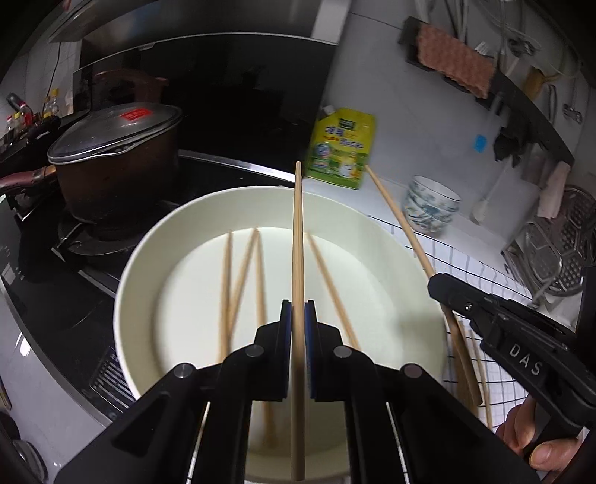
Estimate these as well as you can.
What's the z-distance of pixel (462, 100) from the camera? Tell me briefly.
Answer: 32.7 centimetres.
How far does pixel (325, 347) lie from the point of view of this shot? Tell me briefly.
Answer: Roughly 8.1 centimetres from the viewpoint.
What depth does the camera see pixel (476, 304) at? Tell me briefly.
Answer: 10.1 centimetres, roughly.
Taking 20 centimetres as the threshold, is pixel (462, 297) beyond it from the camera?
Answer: no
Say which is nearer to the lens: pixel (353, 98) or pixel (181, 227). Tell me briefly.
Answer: Pixel (181, 227) is nearer.
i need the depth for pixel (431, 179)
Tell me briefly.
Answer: Depth: 47.3 centimetres.
